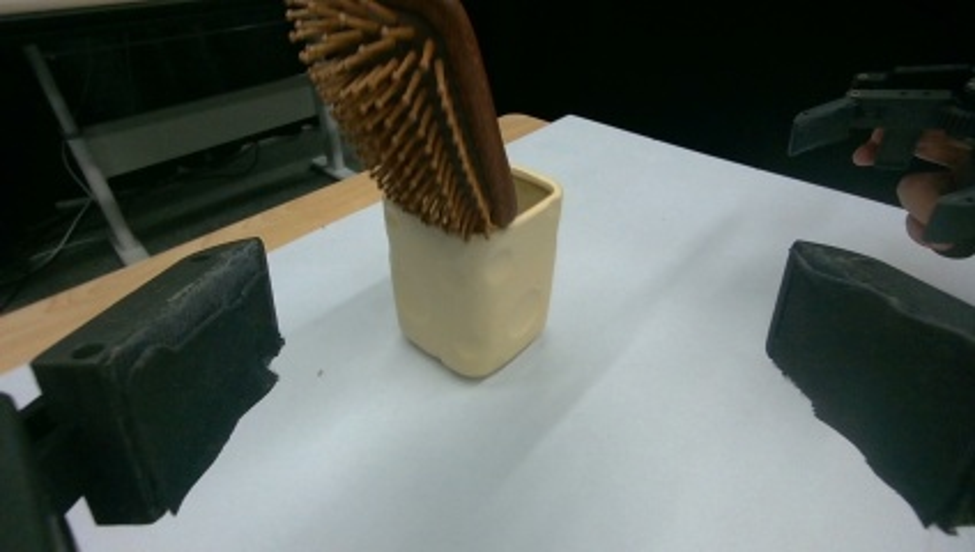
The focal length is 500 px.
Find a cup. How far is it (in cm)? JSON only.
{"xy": [477, 286], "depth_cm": 26.3}
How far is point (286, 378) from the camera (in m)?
0.31
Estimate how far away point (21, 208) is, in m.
1.48
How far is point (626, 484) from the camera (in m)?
0.26
